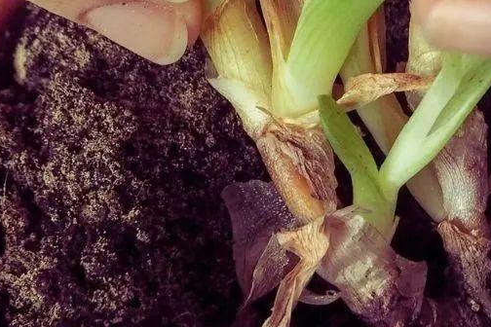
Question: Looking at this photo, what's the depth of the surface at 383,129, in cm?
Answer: 17.4 centimetres from the camera.

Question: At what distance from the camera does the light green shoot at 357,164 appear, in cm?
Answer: The depth is 15.5 centimetres.

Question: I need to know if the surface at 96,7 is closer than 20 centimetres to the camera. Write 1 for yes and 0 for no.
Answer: 1

